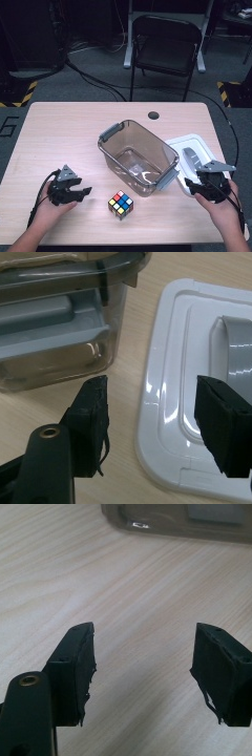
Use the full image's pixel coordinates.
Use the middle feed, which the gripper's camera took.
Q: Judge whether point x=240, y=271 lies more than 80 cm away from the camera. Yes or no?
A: No.
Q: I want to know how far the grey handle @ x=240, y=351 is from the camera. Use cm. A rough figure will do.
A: 19 cm.
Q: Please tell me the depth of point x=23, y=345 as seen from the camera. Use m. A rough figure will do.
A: 0.11 m.
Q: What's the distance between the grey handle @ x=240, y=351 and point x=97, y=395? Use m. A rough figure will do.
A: 0.15 m.
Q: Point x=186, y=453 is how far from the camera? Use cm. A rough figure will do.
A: 19 cm.
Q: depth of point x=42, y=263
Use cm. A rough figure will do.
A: 31 cm.
